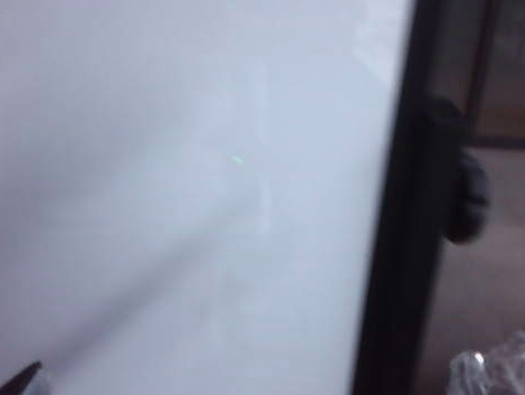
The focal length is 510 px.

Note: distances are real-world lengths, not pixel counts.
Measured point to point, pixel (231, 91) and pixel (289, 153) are 0.05 m apart.
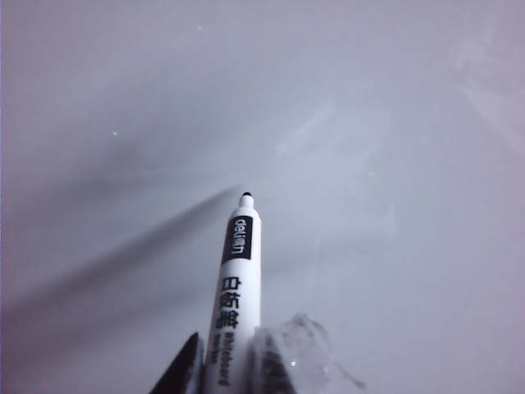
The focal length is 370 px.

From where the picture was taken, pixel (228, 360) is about 0.08 m away.
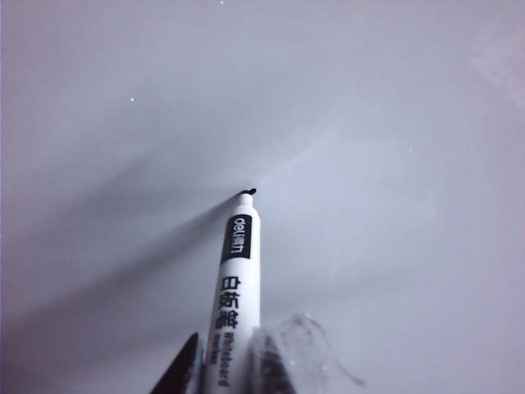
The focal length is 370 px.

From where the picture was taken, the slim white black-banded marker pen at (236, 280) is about 0.12 m away.
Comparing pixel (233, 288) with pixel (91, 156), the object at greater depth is pixel (91, 156).
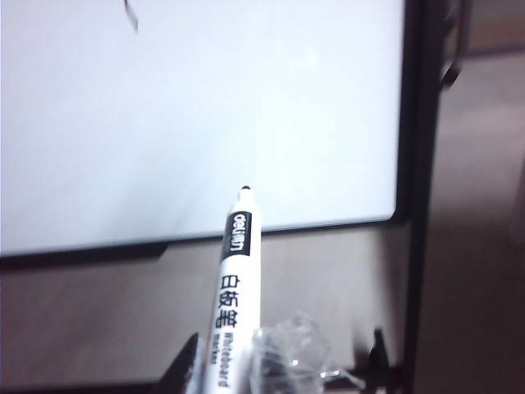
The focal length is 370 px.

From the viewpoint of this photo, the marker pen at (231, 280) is 0.12 m away.
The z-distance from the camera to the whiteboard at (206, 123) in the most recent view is 0.43 m.
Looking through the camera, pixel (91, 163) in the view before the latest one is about 0.20 m away.
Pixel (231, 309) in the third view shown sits 0.11 m from the camera.
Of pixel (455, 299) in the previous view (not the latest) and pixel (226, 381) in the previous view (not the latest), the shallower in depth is pixel (226, 381) in the previous view (not the latest).
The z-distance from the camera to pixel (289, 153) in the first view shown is 0.27 m.
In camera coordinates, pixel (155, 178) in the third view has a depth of 0.20 m.
